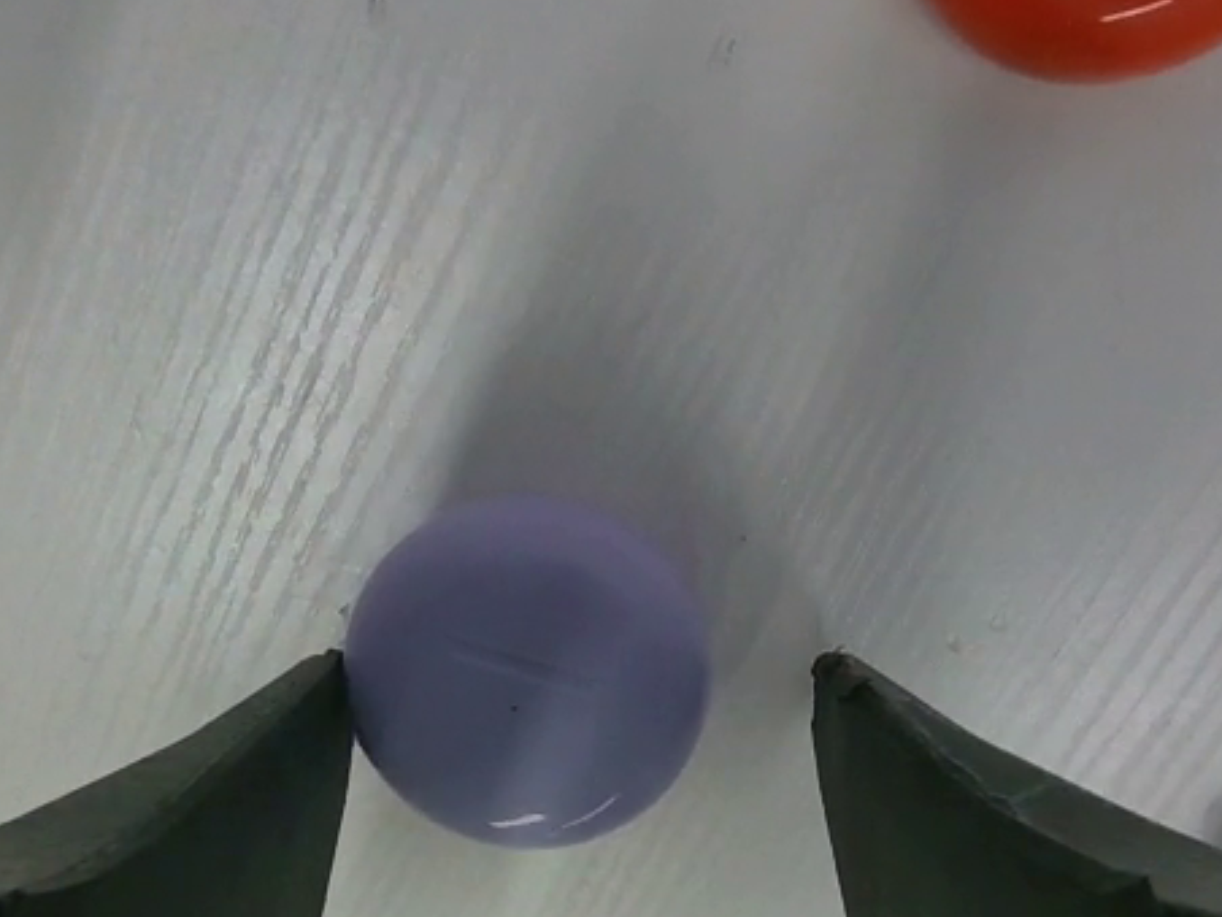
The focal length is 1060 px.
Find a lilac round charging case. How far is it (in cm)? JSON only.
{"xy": [528, 672], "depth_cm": 13.5}
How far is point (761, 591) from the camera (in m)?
0.149
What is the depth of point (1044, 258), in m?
0.135
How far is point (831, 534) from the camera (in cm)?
14.7
